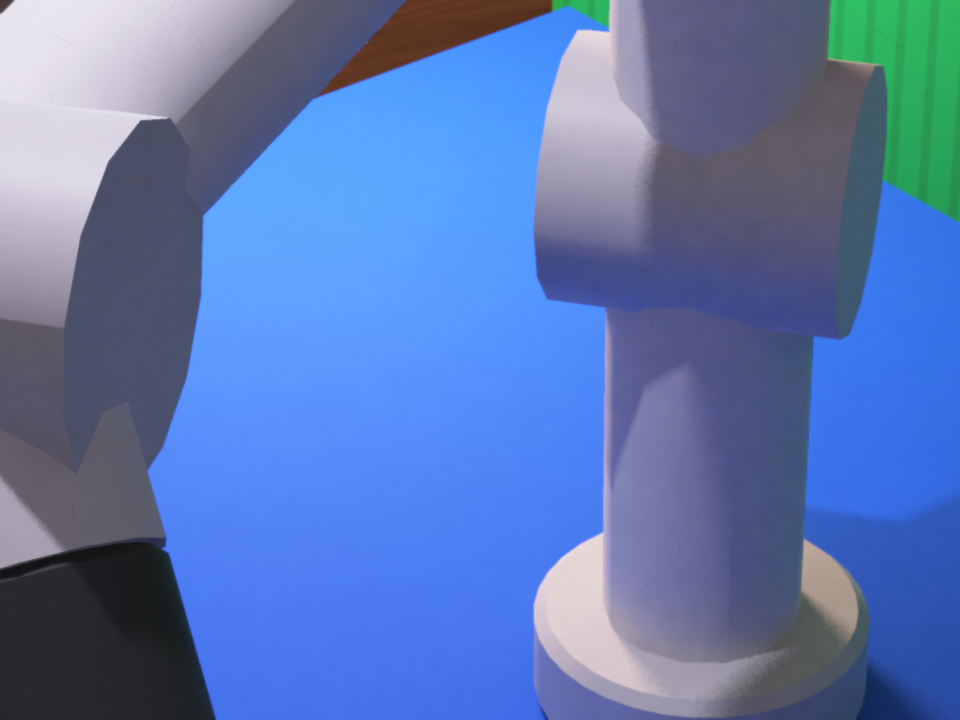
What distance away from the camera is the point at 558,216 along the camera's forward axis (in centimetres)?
103.2

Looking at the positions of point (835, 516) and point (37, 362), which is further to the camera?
point (835, 516)

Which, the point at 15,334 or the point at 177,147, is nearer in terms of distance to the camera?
the point at 15,334

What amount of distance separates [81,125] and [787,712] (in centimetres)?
45.2

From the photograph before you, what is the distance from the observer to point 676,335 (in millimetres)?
1055

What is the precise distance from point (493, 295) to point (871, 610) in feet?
0.831

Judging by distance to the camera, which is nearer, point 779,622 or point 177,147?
point 177,147

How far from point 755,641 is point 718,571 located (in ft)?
0.114

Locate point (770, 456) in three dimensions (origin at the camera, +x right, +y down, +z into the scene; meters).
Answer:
(0.092, 0.031, 1.082)

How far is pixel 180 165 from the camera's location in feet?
2.503

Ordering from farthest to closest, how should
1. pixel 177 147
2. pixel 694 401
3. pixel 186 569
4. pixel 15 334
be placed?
pixel 186 569 → pixel 694 401 → pixel 177 147 → pixel 15 334

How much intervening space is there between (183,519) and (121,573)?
1.735 ft

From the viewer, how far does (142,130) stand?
73.6 cm

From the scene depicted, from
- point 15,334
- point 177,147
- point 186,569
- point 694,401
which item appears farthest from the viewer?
point 186,569

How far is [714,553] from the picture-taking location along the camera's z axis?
1.096 metres

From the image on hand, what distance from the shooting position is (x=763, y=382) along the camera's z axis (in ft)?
3.496

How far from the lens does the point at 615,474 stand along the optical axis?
3.617 feet

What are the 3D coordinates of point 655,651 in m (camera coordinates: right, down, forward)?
(0.058, 0.096, 1.124)

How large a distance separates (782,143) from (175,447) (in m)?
0.361

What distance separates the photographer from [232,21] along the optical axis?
2.547 ft

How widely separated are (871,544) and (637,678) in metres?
0.156

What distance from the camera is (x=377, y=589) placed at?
1.215 m

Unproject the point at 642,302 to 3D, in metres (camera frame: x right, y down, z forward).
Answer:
(0.050, -0.018, 1.051)
